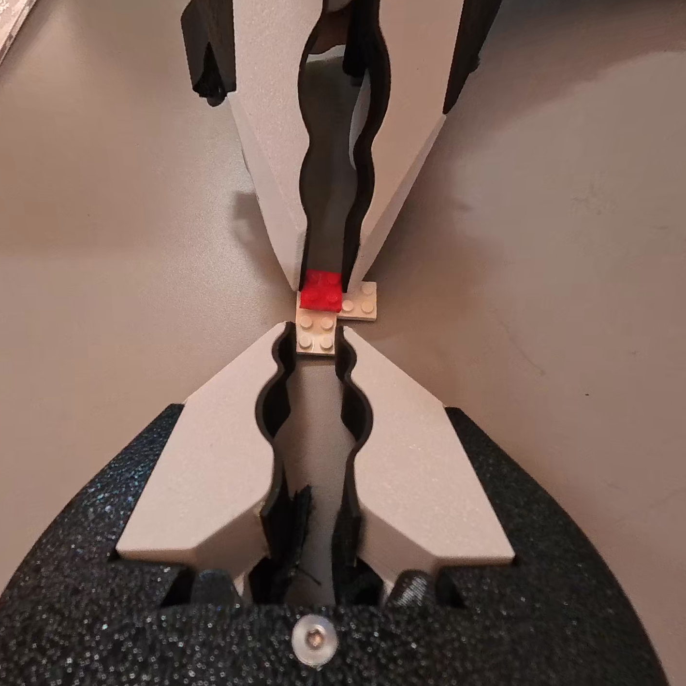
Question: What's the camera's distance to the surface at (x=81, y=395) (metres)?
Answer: about 0.140 metres

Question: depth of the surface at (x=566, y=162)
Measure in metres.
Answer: about 0.198 metres

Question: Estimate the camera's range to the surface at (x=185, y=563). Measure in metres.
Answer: about 0.058 metres

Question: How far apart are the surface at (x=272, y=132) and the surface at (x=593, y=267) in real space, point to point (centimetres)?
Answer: about 14.1 centimetres

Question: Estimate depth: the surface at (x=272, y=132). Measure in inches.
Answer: about 4.7 inches

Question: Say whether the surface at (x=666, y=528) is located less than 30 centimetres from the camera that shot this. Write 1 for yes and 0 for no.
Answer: 1

